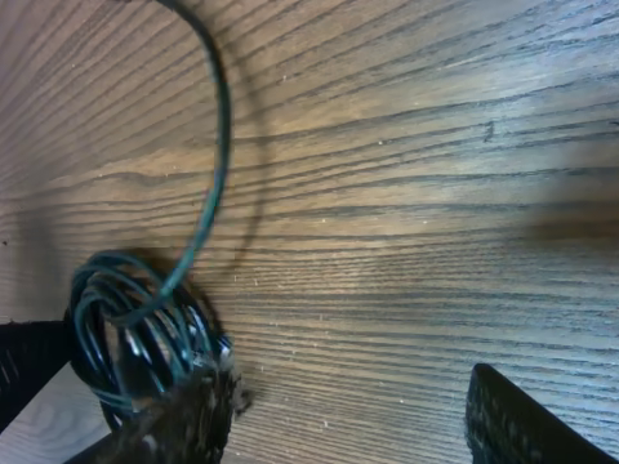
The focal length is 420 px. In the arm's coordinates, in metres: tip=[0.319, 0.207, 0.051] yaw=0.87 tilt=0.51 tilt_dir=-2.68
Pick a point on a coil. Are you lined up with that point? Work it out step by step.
Coil: at (141, 338)
Going straight down, the gripper lands at: (434, 294)
Error right in the image ≈ -0.149 m
Error up in the image ≈ -0.048 m
Image right, in the arm's axes = (cos(yaw), sin(yaw)) = (cos(0.87), sin(0.87)) = (0.645, 0.764)
Image up, in the arm's axes = (-sin(yaw), cos(yaw)) = (-0.764, 0.645)
Move = error right × image right + error up × image up = -0.149 × (0.645, 0.764) + (-0.048) × (-0.764, 0.645) = (-0.059, -0.145) m
Goal = tip + move = (0.319, 0.207) + (-0.059, -0.145) = (0.260, 0.062) m
Distance to move = √((-0.059)² + (-0.145)²) = 0.157 m
Lined up (within 0.02 m)? 0.157 ≥ 0.02, so no
